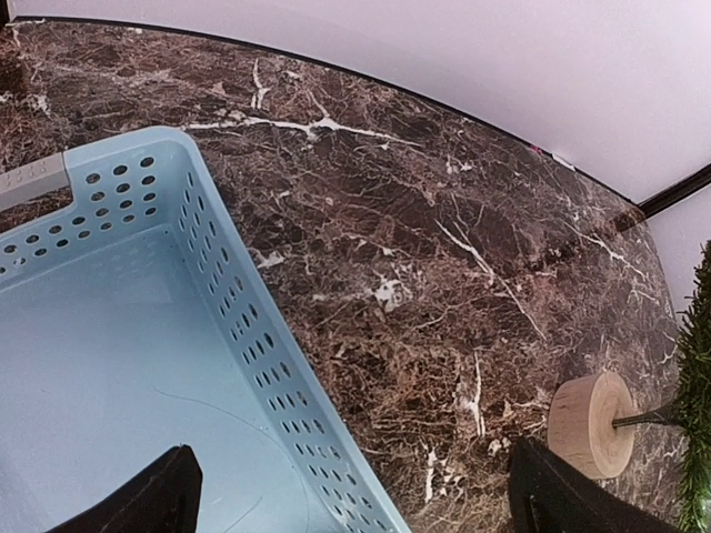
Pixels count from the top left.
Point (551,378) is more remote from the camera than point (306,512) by 5.3in.
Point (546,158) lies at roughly 19.7in from the camera.
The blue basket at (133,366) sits 7.6in from the camera.
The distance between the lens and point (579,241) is 17.9in.
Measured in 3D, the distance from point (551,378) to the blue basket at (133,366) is 14.3in.
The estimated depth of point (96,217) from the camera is 7.2in.
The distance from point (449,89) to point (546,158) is 7.4in.
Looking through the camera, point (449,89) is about 17.3in away.
